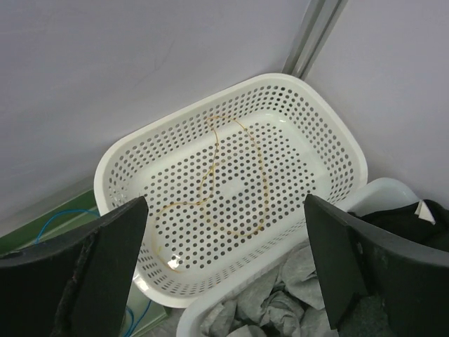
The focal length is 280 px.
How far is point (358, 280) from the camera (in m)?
0.09
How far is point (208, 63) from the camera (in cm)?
34.4
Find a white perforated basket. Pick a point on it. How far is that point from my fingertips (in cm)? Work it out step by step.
Where the fingertips would meet: pixel (225, 203), depth ≈ 14.9 cm
White perforated basket: pixel (103, 179), depth ≈ 35.6 cm
Forward = object depth - fingertip depth = 35.6 - 14.9 = 20.7 cm
Right of the fingertips ≈ -16.1 cm
Down from the fingertips ≈ -0.6 cm
Straight-line distance = √(forward² + right² + down²) = √(20.7² + (-16.1)² + (-0.6)²) = 26.2 cm
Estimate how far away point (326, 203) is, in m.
0.13
